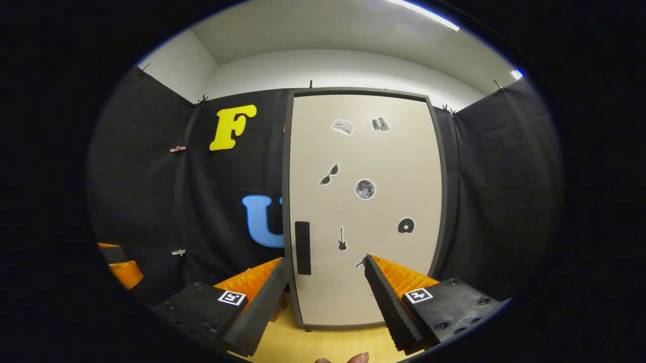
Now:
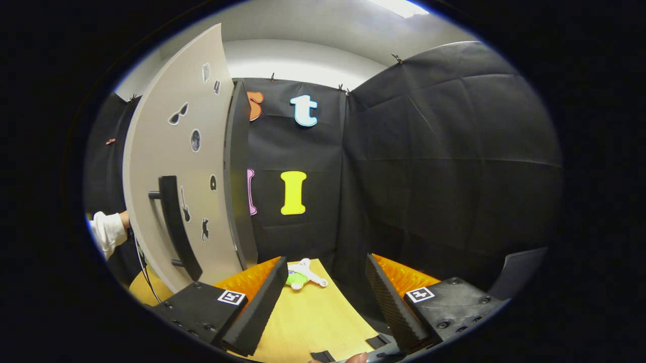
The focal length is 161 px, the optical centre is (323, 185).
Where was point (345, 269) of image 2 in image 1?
hidden
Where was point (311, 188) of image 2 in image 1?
hidden
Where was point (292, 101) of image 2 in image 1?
hidden
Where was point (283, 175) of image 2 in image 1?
hidden
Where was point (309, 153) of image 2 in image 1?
hidden
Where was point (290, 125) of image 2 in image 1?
hidden
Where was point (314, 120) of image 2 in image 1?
hidden
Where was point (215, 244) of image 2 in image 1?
hidden
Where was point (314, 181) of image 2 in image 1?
hidden
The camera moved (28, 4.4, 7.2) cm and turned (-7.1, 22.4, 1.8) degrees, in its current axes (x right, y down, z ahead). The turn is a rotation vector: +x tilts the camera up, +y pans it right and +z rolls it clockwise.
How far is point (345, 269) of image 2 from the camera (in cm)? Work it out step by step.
Match in image 1: hidden, so can't triangulate
Depth by eye ≈ 102.3 cm
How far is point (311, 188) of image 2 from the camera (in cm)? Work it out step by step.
Match in image 1: hidden, so can't triangulate
Depth by eye ≈ 100.3 cm
